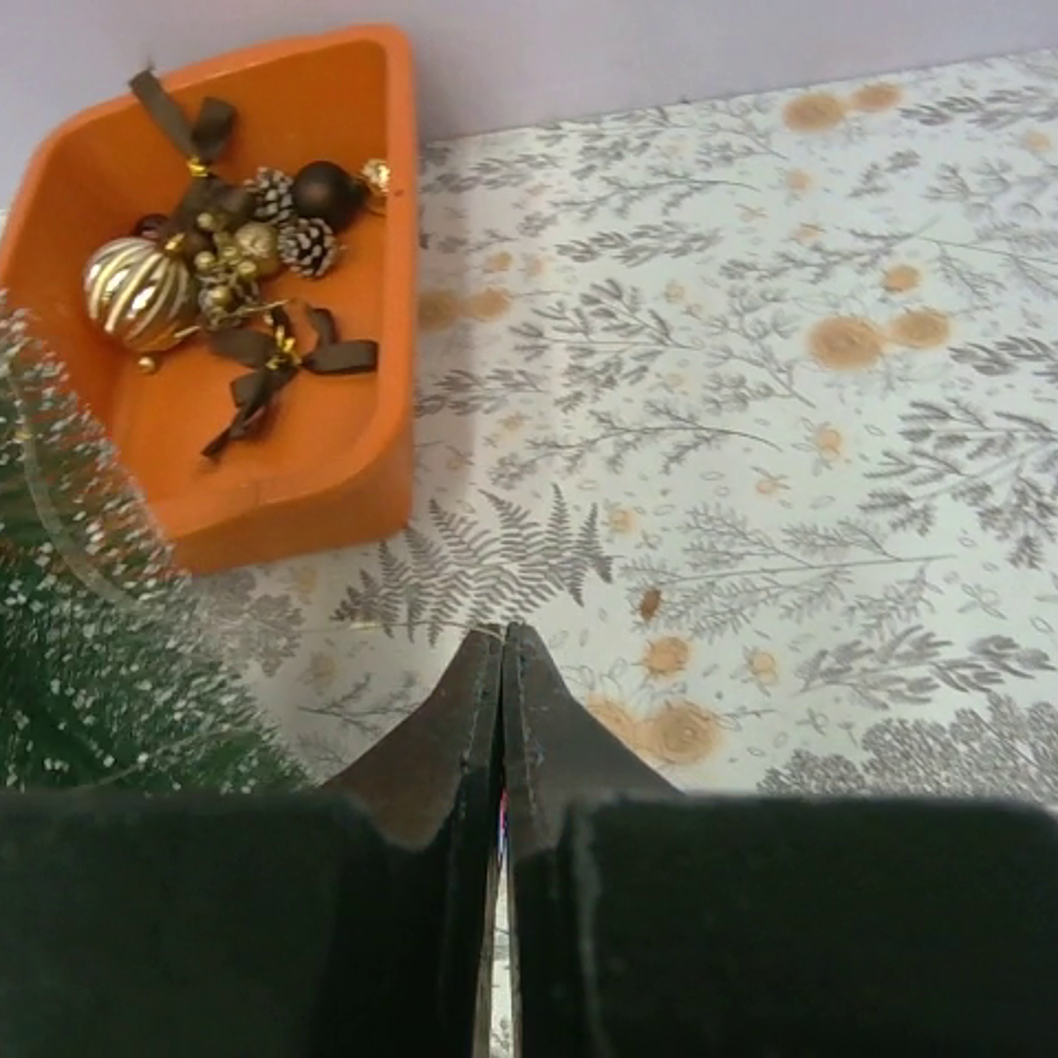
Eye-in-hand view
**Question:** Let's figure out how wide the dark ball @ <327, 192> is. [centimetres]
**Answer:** From the image, the width of the dark ball @ <327, 192> is estimated at 4.8 centimetres.

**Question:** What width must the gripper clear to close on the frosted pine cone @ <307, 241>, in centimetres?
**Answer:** The frosted pine cone @ <307, 241> is approximately 3.9 centimetres in width.

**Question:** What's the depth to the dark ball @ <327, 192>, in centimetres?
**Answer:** The distance from the camera to the dark ball @ <327, 192> is 60.1 centimetres.

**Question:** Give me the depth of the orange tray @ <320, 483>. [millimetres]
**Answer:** The camera sees the orange tray @ <320, 483> at a depth of 388 millimetres.

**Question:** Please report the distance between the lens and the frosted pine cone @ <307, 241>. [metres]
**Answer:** The distance between the lens and the frosted pine cone @ <307, 241> is 0.588 metres.

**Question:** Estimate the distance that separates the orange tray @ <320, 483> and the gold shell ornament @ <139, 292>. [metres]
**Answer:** The distance of the orange tray @ <320, 483> from the gold shell ornament @ <139, 292> is about 0.270 metres.

